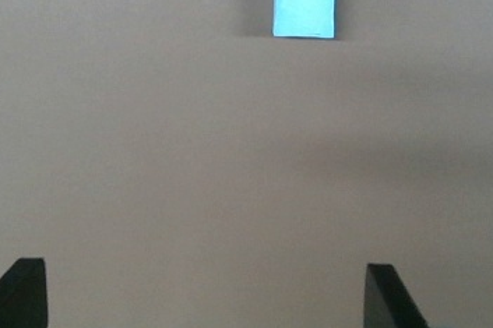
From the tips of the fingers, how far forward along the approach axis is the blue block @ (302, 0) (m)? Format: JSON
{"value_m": 0.396}
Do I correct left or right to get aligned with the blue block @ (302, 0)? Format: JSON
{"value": "right"}
